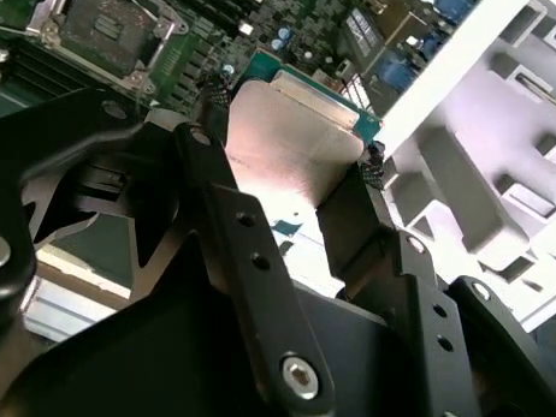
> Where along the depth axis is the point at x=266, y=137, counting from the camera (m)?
0.140 metres
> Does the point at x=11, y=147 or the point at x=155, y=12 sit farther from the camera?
the point at x=155, y=12
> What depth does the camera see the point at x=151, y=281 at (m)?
0.100 metres
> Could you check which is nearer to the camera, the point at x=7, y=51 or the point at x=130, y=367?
the point at x=130, y=367
